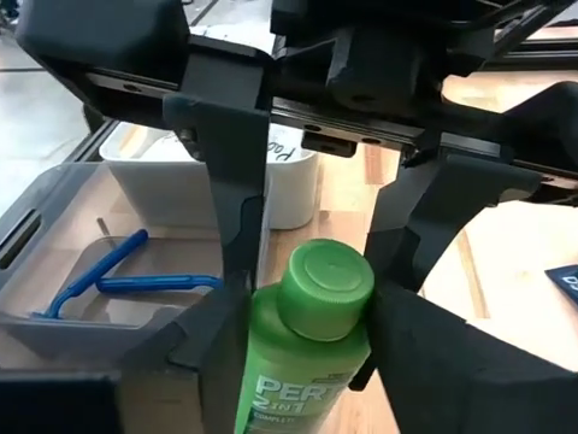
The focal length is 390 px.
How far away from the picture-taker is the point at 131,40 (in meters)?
0.096

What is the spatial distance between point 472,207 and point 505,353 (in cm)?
6.1

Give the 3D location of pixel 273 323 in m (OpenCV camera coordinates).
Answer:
(-0.004, 0.028, 0.101)

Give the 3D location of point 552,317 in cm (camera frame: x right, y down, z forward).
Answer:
(18.4, 7.1, 27.8)

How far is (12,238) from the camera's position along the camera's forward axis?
285 mm

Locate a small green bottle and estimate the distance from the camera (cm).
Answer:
[307, 350], 10.1 cm

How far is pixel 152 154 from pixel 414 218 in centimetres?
30.3

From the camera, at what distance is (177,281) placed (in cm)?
29.9

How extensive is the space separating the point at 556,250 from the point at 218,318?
1.118ft

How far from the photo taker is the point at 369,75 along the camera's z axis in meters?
0.106

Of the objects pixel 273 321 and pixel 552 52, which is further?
pixel 552 52

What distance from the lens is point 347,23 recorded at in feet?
0.351

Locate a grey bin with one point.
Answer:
[5,259]

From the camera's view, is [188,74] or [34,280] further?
[34,280]

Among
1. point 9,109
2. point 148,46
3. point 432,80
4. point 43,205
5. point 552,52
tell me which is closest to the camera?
point 148,46

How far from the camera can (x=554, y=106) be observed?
4.50 inches

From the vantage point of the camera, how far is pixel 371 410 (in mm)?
237

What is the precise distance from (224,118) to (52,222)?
0.958 feet

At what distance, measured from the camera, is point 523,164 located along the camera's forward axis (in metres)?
0.121
